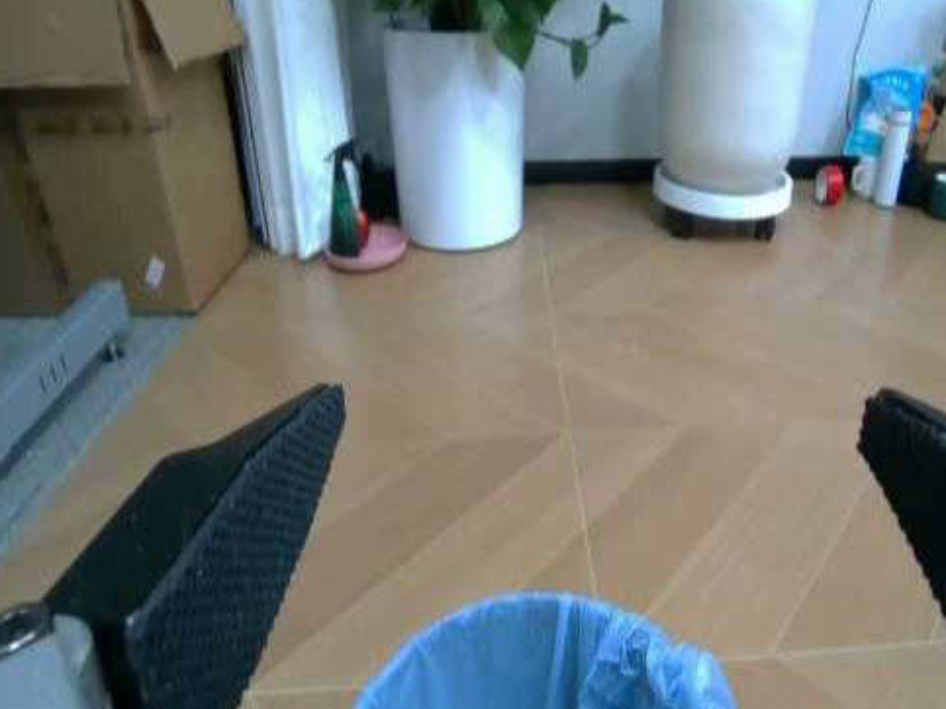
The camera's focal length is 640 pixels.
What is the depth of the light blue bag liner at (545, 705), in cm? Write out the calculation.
True span ≈ 26.5 cm
Endpoints: (356, 707), (734, 704)
Apparent span = √((734 − 356)² + (707 − 704)²) = 378 px
Distance = focal length × true span ÷ apparent span = 640 × 26.5 ÷ 378 = 44.9 cm
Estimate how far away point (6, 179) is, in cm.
126.4
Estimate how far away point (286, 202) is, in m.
1.62
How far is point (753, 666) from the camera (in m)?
0.75
